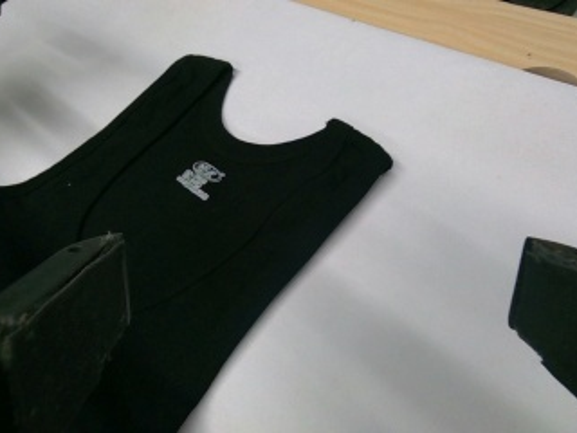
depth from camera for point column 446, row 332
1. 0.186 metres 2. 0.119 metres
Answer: 1
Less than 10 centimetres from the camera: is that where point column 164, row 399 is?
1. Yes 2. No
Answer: 2
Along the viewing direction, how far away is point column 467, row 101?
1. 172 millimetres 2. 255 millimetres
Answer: 2
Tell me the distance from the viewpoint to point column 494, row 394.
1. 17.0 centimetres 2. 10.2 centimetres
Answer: 1
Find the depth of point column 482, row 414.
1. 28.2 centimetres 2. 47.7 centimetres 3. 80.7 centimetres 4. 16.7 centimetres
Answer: 4
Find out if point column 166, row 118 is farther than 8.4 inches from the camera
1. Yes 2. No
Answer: 1
